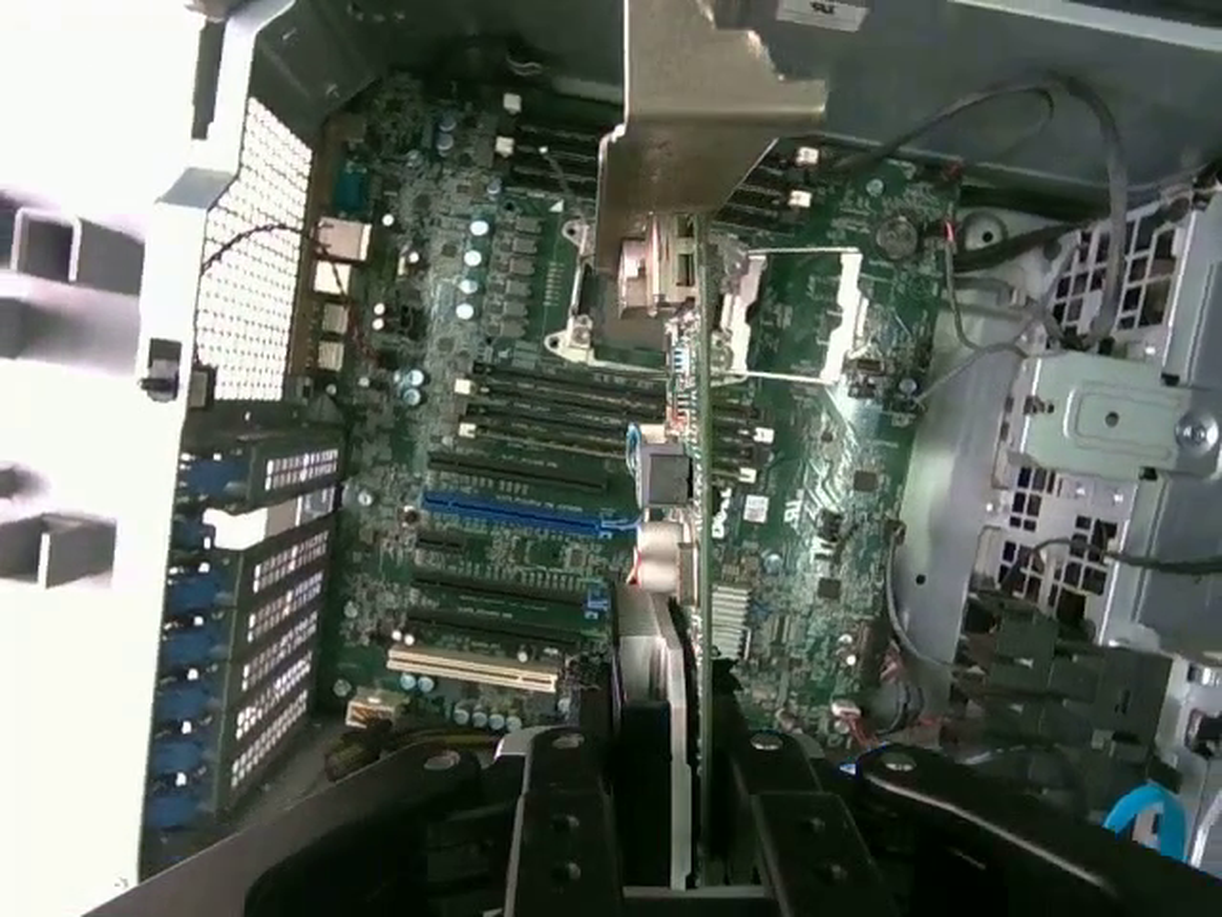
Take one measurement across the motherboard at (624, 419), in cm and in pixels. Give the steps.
True span ≈ 29.6 cm
Edge pixels: (330, 397), (910, 441)
Span in pixels = √((910 - 330)² + (441 - 397)²) = 582 px
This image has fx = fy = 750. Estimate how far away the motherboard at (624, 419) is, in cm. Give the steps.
Distance from the camera = focal length × true span / span in pixels = 750 × 29.6 / 582 = 38.1 cm
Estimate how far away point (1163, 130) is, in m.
0.302
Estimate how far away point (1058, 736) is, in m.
0.320
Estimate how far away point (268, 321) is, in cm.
31.3
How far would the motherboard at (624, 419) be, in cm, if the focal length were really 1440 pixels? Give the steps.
Distance from the camera = focal length × true span / span in pixels = 1440 × 29.6 / 582 = 73.2 cm
